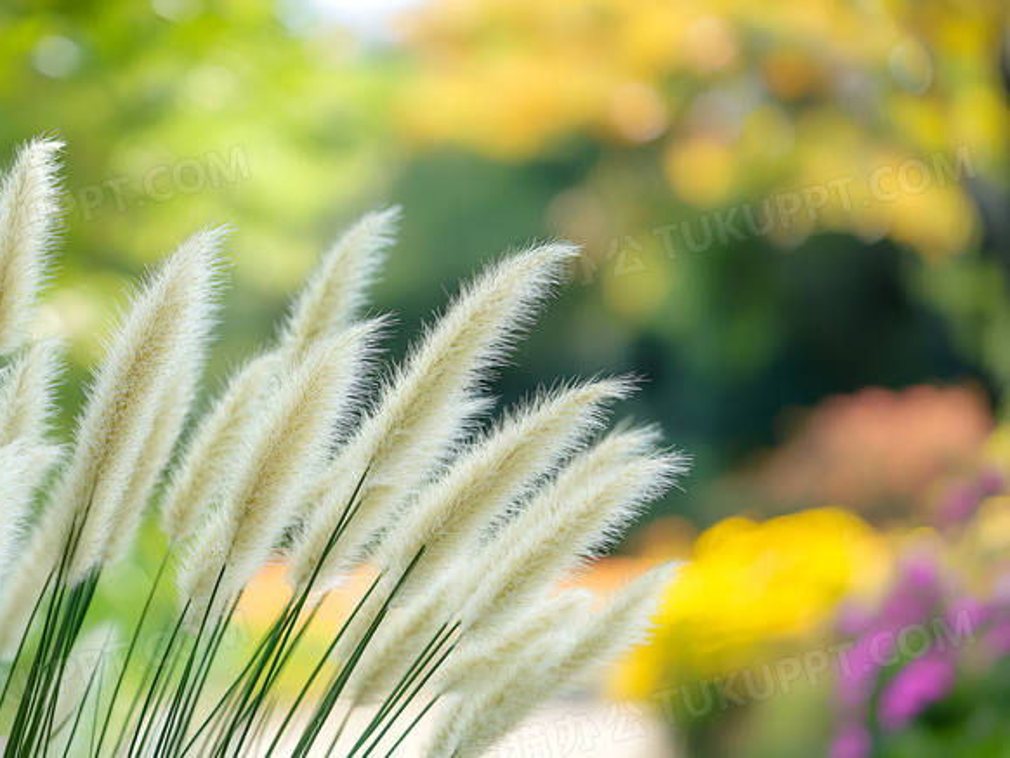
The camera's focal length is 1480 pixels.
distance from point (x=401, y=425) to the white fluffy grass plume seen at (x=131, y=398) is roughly 10.1 cm
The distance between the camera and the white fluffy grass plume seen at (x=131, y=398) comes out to 54.5 cm.
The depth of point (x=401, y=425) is 55.2 cm.
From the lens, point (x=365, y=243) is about 57.1 cm away.
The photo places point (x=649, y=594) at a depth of 56.0 cm.
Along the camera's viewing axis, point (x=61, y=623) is 56.9 cm out.
